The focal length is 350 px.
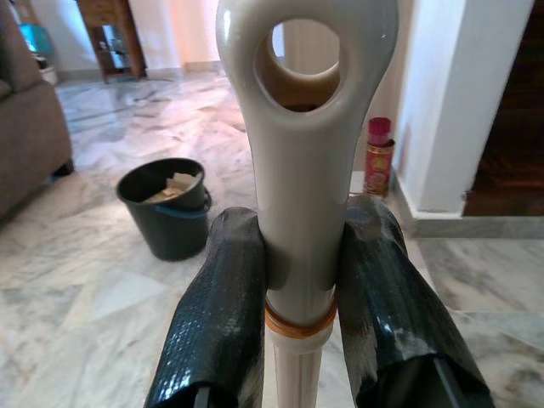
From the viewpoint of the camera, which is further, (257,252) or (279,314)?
(279,314)

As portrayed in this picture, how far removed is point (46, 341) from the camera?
96.6 centimetres

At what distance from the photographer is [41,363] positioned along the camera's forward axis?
915 millimetres

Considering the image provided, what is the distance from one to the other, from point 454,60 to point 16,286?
1465 millimetres

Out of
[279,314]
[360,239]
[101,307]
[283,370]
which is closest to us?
[360,239]

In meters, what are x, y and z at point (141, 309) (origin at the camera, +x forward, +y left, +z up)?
(1.024, 0.387, -0.317)

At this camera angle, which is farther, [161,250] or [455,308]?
[161,250]

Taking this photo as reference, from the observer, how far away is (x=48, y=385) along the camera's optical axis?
86.5 centimetres

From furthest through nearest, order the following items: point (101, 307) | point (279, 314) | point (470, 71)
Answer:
1. point (101, 307)
2. point (470, 71)
3. point (279, 314)

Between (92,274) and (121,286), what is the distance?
0.14 metres

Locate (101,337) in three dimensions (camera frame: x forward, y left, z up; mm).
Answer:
(960, 474, -373)

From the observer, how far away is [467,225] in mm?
1095

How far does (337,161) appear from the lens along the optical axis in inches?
2.62

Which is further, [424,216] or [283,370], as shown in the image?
[424,216]

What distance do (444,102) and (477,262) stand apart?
494mm

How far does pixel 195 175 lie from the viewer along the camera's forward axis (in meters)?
1.19

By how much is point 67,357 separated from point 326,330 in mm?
1056

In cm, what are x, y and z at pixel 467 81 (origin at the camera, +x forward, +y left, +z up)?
(86.0, -48.6, 30.2)

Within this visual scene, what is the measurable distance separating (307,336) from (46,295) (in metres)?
1.26

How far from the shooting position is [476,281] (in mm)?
985

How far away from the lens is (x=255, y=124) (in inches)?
2.52

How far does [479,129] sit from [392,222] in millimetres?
1003

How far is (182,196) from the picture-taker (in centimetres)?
101.8
